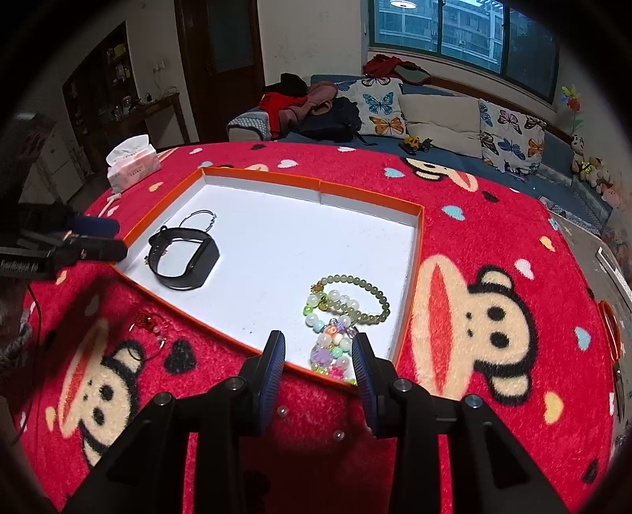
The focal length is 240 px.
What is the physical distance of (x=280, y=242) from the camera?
239 mm

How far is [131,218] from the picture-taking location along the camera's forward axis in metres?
0.299

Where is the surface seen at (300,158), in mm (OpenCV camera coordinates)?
(-26, -188, 365)

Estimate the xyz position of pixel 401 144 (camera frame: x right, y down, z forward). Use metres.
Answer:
(0.504, -0.763, 1.227)

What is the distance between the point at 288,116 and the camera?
1.170 m

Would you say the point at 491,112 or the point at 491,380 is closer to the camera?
the point at 491,380

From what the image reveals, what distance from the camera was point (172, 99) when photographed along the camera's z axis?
64.32 inches

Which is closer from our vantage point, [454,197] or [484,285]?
[484,285]

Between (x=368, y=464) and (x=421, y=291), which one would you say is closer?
(x=368, y=464)

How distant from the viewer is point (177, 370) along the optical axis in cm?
15.9

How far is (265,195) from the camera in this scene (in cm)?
29.1

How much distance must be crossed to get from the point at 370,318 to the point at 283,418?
0.317 feet

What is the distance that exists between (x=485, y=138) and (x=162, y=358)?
6.122 ft

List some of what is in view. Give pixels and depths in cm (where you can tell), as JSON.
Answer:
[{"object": "pale green bead bracelet", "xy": [355, 297]}, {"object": "black watch band", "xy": [183, 259]}, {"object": "tissue pack", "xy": [132, 164], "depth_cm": 35.1}, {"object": "thin silver bangle", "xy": [203, 220]}, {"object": "shallow tray", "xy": [410, 277]}]

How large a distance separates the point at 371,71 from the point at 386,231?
1.785 meters

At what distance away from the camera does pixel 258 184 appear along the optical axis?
0.948 ft

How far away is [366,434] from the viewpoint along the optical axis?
0.132m

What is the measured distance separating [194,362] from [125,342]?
0.275 feet
